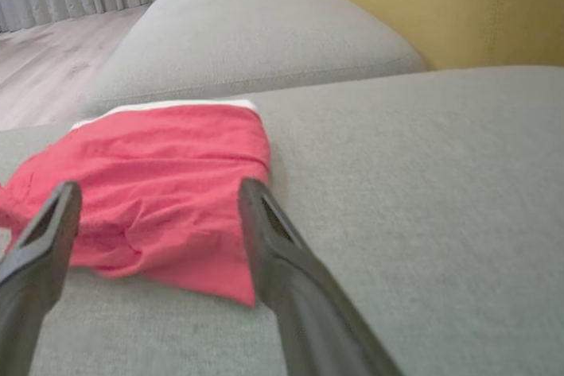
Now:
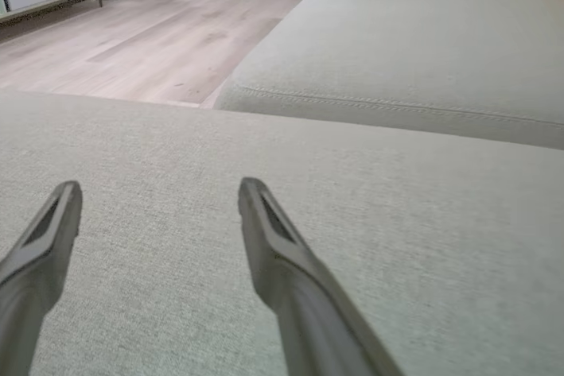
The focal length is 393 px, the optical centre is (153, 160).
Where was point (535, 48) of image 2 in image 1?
[290, 26]
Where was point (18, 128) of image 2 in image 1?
out of view
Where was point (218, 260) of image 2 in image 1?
hidden
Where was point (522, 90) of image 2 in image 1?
[280, 56]
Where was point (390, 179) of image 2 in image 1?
hidden
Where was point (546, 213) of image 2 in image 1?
[265, 122]
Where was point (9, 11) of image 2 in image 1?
out of view
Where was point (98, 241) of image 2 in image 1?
out of view
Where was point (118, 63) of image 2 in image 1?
out of view
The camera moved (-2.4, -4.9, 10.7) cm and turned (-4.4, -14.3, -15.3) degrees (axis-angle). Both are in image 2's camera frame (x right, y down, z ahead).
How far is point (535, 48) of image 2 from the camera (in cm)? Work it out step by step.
In image 1: (290, 26)
Lens distortion: too large to triangulate
Estimated depth ≈ 47.3 cm
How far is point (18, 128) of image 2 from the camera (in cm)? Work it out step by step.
In image 1: out of view, so can't triangulate
Estimated depth ≈ 37.5 cm
